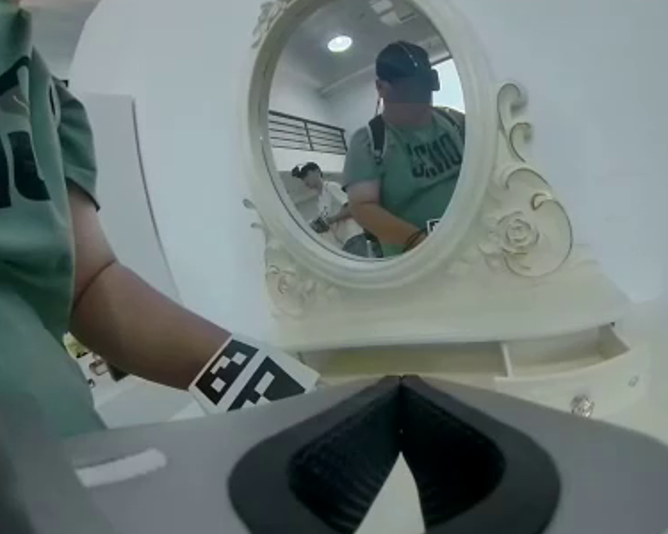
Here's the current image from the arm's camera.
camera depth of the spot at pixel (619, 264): 27.1cm.
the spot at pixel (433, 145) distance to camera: 39.4cm.
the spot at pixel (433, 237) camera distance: 42.5cm.
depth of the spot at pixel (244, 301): 80.5cm.
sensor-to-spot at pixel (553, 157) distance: 28.7cm.
